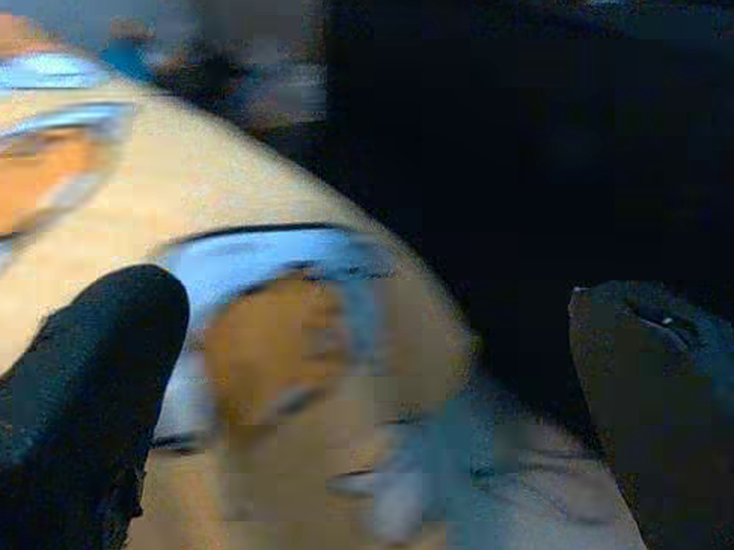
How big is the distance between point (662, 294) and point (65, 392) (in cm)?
7.7

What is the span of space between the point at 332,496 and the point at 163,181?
0.222 m

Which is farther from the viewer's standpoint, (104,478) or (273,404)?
(273,404)

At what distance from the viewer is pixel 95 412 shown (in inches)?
2.63

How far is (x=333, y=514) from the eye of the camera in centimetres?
39.1

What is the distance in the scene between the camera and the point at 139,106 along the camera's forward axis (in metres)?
0.448

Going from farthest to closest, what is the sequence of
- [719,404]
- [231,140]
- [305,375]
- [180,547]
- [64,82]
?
[64,82] → [231,140] → [305,375] → [180,547] → [719,404]

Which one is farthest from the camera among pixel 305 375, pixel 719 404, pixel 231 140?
pixel 231 140

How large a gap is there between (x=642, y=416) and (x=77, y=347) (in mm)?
71

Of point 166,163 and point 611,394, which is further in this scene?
point 166,163

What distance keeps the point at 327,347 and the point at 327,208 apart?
86 mm

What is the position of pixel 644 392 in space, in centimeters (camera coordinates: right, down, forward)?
(3.6, 1.5, 8.2)

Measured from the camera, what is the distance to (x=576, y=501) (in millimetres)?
858

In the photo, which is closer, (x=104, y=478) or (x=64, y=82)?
(x=104, y=478)

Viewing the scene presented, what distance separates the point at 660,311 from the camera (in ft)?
0.273

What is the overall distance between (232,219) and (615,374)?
0.960ft

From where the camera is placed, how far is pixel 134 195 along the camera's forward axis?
1.192 feet

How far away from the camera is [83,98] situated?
0.464m

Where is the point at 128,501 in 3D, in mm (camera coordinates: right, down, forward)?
(-30, 28, 76)

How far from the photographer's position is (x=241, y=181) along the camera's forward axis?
1.248 ft

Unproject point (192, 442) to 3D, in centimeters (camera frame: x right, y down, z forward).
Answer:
(-8.7, 8.3, 30.3)

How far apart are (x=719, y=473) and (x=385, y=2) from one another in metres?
0.916

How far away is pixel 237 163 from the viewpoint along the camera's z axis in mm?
392
